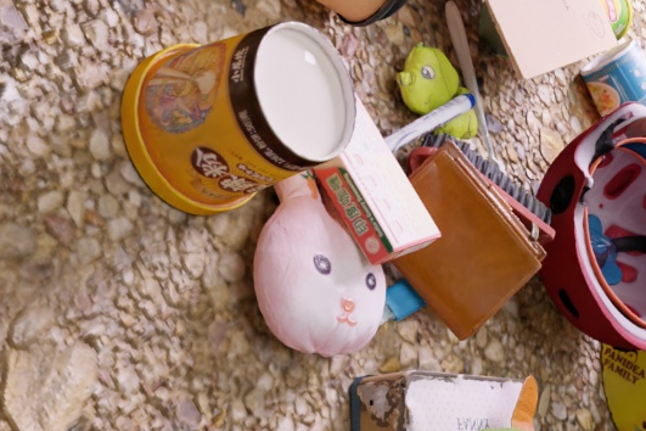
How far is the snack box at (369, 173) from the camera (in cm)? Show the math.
Endpoints: (356, 103), (439, 237)
Physical size ≈ 11.9 cm
Size in the image = √((439 − 356)² + (237 − 103)²) = 158 px
Focal length ≈ 1120 px
Depth = focal length × physical size / size in the image = 1120 × 11.9 / 158 = 84.4 cm
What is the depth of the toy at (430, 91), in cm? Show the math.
Endpoints: (420, 43), (462, 139)
Physical size ≈ 9.3 cm
Size in the image = √((462 − 420)² + (139 − 43)²) = 105 px
Depth = focal length × physical size / size in the image = 1120 × 9.3 / 105 = 99.2 cm
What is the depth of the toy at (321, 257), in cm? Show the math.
Endpoints: (302, 174), (302, 352)
Physical size ≈ 13.0 cm
Size in the image = 352 − 174 = 178 px
Depth = focal length × physical size / size in the image = 1120 × 13.0 / 178 = 81.8 cm
